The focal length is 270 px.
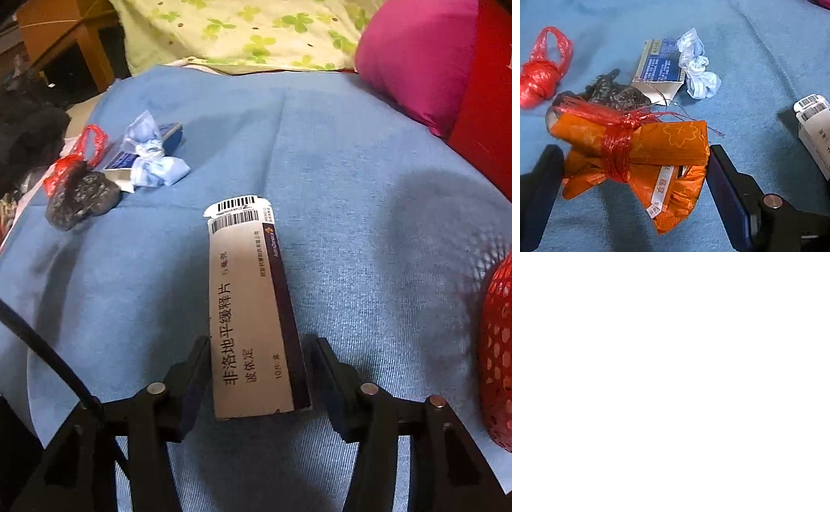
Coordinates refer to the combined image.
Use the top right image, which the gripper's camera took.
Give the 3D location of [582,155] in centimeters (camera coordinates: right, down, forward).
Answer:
(-4.0, 1.4, 11.3)

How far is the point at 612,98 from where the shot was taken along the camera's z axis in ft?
0.88

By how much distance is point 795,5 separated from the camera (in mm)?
444

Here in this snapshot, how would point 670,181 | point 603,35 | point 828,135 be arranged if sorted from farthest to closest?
point 603,35, point 828,135, point 670,181

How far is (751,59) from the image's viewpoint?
1.121 ft

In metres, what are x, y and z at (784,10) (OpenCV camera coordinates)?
(0.210, -0.200, 0.428)

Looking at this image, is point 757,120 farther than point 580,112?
Yes

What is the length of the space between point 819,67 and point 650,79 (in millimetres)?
232

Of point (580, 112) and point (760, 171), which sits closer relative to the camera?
point (580, 112)

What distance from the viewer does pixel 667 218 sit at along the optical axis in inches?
4.40

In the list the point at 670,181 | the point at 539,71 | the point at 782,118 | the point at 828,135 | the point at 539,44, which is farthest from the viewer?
the point at 539,44

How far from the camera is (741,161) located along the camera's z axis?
25.0 centimetres

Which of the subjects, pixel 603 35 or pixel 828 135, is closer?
pixel 828 135

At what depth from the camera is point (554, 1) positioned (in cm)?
51.2

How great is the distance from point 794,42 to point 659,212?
13.68 inches

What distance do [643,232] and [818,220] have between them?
164 mm

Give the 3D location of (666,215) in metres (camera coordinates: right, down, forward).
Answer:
(-0.002, 0.039, 0.112)

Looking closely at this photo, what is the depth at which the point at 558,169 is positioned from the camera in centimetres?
10.4

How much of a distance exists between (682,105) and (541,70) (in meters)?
0.19

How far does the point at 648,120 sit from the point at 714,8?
1.342ft

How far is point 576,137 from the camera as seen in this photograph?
0.360 feet

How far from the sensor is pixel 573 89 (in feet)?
1.14

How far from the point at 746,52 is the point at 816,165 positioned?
0.19 m
